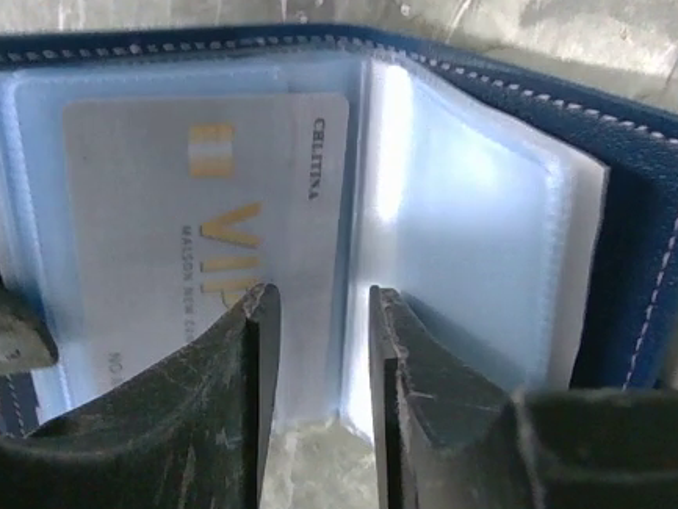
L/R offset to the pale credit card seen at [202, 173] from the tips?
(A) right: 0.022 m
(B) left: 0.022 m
B
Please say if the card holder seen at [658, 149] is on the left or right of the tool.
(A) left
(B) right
B
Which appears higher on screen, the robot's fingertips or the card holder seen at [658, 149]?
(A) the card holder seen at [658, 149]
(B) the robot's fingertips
A
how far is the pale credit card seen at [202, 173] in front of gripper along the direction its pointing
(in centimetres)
0.8 cm
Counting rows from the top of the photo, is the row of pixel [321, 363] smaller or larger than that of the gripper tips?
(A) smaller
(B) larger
B
